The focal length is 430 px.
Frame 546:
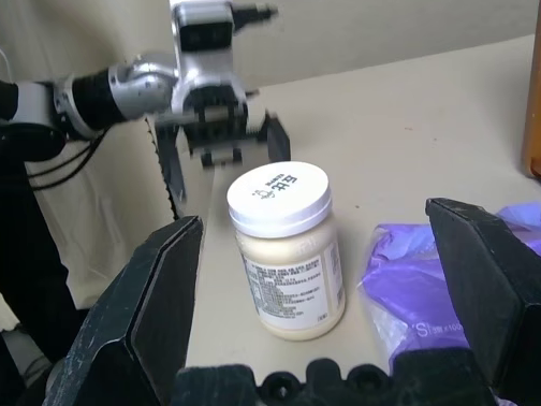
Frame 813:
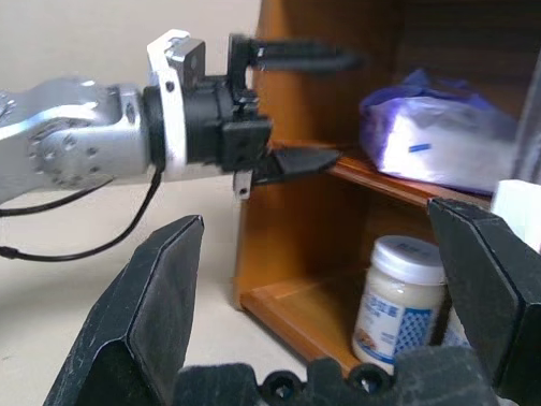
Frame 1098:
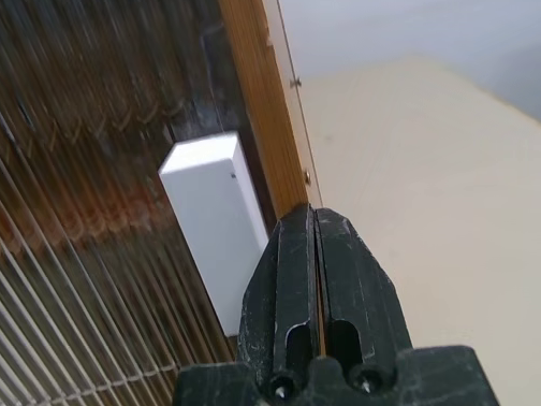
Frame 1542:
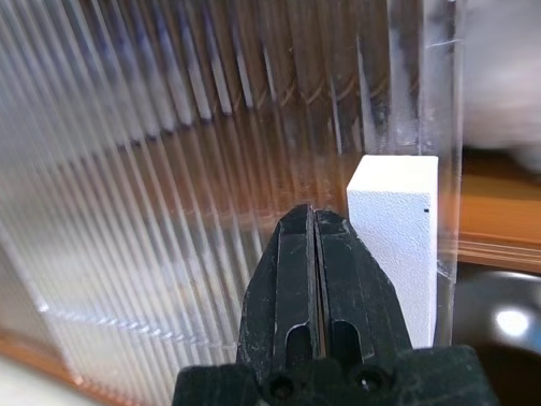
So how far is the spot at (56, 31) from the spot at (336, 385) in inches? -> 7.8 inches.
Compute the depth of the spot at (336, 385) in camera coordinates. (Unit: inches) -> 2.5 inches.
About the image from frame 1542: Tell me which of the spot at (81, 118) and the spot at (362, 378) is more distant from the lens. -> The spot at (81, 118).
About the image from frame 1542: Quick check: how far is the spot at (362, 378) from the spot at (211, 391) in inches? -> 0.9 inches.
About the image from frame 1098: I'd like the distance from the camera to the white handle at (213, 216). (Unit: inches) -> 4.1 inches.
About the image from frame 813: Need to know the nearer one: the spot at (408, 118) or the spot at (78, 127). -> The spot at (78, 127).
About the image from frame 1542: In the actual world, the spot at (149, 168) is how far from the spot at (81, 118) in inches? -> 1.7 inches.
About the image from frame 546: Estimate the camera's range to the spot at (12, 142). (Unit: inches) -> 15.4 inches.
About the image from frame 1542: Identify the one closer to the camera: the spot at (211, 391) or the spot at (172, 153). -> The spot at (211, 391).
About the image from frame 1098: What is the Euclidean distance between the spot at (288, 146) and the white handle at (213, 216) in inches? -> 1.0 inches.
